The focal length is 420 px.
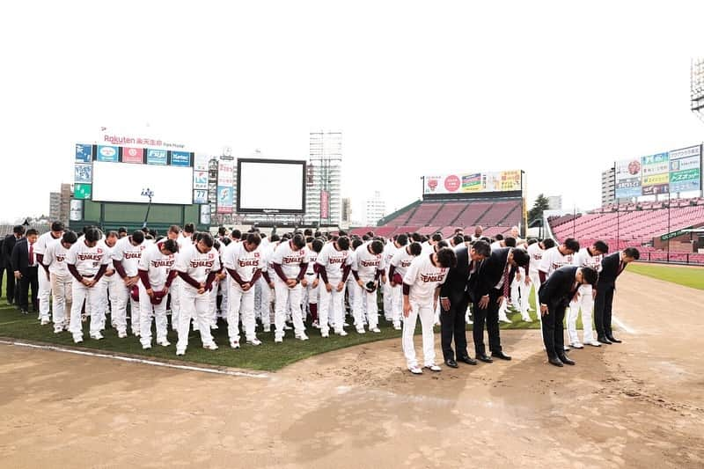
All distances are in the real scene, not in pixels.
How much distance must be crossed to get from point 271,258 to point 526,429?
5.29 metres

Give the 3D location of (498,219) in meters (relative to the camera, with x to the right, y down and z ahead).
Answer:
(18.13, -1.85, 52.44)

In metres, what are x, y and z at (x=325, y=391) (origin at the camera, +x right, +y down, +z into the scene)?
(-0.34, 1.96, 5.32)

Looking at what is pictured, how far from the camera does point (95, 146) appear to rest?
4584 cm

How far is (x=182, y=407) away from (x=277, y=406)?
3.44ft

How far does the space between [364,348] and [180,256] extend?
3483 millimetres

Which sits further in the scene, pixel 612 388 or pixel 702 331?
pixel 702 331

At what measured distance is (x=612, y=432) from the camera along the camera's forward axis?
4.24m

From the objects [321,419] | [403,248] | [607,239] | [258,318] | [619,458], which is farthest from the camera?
[607,239]

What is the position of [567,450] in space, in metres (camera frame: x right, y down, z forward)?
(1.96, 1.97, 3.87)

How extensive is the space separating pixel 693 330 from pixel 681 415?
5687 millimetres

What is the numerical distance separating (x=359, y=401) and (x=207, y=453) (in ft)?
6.05

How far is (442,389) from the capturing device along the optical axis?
17.7 ft

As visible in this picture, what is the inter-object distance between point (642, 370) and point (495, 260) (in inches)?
107

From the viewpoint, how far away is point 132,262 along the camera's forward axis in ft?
26.4

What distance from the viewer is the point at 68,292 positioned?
8320 mm

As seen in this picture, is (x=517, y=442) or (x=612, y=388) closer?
(x=517, y=442)

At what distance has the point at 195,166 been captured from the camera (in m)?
51.0

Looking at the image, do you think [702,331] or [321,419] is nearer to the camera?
[321,419]

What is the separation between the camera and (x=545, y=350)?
742 cm

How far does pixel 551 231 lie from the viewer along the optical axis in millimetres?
49125

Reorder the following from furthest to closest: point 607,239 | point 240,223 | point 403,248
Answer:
point 240,223, point 607,239, point 403,248

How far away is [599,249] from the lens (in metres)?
7.21
